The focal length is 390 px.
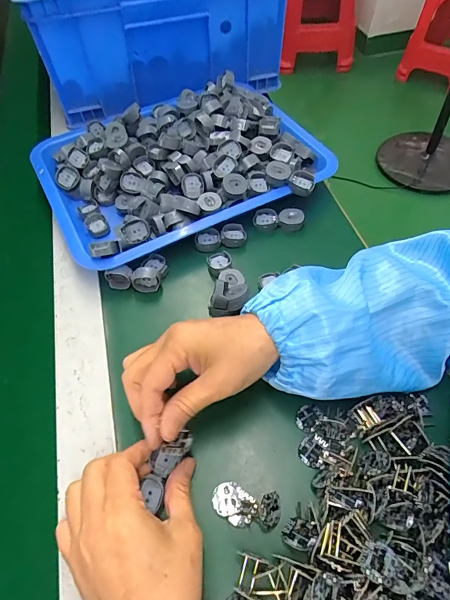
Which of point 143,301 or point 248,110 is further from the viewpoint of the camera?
point 248,110

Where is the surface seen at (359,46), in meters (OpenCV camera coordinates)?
(0.692, -1.305, 2.004)

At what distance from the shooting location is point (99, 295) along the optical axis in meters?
0.413

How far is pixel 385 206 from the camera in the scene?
160.7 cm

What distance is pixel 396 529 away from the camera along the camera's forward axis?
27.5 centimetres

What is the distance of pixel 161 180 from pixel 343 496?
386mm

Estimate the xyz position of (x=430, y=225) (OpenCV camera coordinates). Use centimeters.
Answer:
(87.7, -31.7, 166.1)

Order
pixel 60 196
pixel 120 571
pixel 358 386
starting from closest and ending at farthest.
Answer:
pixel 120 571, pixel 358 386, pixel 60 196

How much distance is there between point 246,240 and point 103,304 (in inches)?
6.79

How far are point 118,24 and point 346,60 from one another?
1.968 metres

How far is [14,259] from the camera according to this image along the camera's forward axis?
1.570ft

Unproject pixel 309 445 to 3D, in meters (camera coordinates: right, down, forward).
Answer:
(0.068, 0.117, 0.314)

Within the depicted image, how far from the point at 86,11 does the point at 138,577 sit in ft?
1.934

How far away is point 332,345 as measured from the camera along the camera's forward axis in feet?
0.894

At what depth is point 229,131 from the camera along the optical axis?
19.58 inches

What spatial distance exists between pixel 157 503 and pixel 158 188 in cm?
34.1

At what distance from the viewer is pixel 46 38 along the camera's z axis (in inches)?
19.44

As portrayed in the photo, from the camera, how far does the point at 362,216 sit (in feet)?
5.536

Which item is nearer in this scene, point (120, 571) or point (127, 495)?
point (120, 571)

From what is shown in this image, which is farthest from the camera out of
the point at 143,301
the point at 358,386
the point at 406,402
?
the point at 143,301

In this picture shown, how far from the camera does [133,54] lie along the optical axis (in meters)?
0.538

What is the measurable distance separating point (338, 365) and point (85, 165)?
1.305ft

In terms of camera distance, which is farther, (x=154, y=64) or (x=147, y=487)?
(x=154, y=64)
